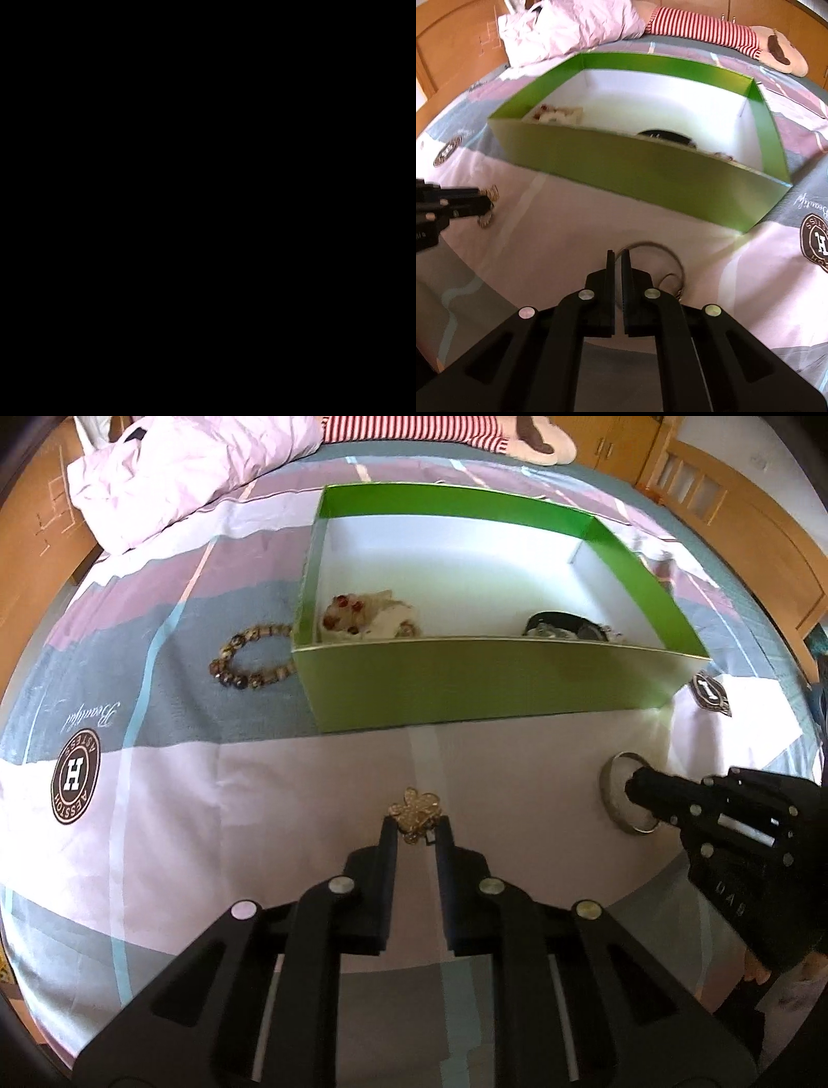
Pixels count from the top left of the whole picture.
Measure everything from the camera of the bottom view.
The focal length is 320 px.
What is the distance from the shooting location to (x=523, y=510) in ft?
0.780

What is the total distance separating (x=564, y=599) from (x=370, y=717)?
23.0 cm

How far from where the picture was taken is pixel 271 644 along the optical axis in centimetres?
20.7

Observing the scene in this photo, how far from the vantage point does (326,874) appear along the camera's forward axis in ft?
0.482

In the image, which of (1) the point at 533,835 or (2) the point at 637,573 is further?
(2) the point at 637,573

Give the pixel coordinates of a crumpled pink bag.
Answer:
[182, 468]

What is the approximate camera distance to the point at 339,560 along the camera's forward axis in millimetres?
254

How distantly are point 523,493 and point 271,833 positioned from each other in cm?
63.4

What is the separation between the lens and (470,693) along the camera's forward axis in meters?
0.164

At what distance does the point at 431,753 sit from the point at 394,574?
0.170 meters

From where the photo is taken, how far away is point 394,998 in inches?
4.80

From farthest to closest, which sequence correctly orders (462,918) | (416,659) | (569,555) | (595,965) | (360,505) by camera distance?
(569,555), (360,505), (416,659), (462,918), (595,965)

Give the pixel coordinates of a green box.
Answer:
(466, 685)

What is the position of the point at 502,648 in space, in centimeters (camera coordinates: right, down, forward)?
(3.9, -4.3, 13.1)

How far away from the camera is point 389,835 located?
0.347ft

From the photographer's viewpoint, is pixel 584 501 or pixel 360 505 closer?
pixel 360 505

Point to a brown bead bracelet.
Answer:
(249, 659)

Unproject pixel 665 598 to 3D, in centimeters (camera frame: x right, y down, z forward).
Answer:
(21.3, -12.4, 18.5)

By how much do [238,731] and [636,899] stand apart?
0.274 m

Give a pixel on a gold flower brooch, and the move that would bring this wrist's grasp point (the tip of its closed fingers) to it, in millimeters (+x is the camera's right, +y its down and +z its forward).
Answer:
(417, 812), offset (2, -7, -2)

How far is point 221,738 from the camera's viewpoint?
6.77 inches
